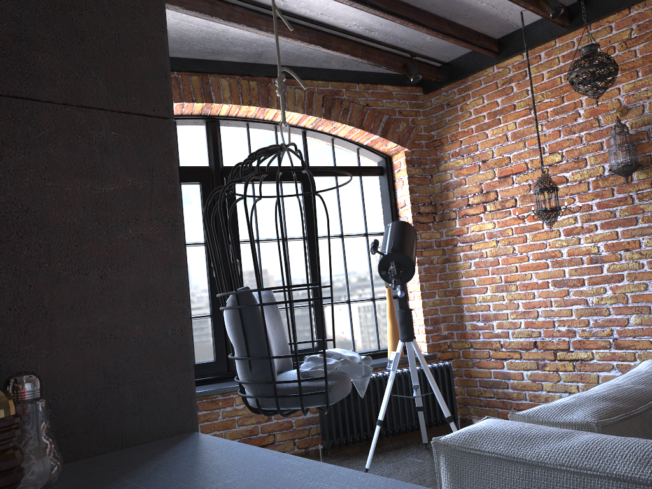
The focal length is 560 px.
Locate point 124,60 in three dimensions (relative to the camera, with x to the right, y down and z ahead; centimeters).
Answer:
(-32, -29, 88)

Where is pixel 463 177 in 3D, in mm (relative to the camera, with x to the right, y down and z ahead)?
(1053, -536, 4314)

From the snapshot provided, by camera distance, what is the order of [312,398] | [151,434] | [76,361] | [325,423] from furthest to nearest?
[325,423]
[312,398]
[151,434]
[76,361]

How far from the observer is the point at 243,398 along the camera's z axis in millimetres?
2454

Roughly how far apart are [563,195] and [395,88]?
157 cm

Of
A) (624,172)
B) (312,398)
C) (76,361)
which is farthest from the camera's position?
(624,172)

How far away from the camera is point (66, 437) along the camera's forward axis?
0.76 metres

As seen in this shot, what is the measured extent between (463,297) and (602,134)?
1.51 m

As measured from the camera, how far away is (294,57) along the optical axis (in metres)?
3.98

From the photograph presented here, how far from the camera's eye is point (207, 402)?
3638mm

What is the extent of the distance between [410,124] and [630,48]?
5.33 feet

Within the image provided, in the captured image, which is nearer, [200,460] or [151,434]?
[200,460]

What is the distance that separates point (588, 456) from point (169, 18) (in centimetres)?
312

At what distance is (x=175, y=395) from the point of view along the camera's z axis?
34.1 inches

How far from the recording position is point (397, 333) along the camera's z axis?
13.9 feet

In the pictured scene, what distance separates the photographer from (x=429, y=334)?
4347 millimetres

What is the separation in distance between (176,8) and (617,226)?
2.86 m

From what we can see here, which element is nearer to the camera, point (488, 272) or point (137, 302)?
point (137, 302)

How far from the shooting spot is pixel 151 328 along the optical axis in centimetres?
85

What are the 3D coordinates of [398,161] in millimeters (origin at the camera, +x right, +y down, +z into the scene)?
(583, -700, 4558)

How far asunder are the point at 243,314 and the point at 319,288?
0.34 metres

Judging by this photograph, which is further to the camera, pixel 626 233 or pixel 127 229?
pixel 626 233

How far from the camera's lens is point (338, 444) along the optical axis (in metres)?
3.72
